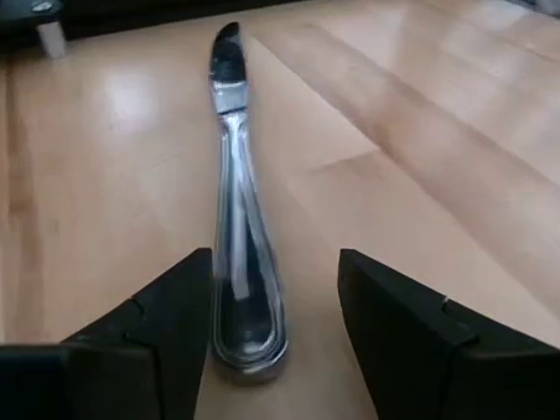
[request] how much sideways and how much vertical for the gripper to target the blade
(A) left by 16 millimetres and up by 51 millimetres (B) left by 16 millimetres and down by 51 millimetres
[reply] A
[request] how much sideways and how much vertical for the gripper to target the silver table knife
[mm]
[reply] Left by 8 millimetres and down by 13 millimetres
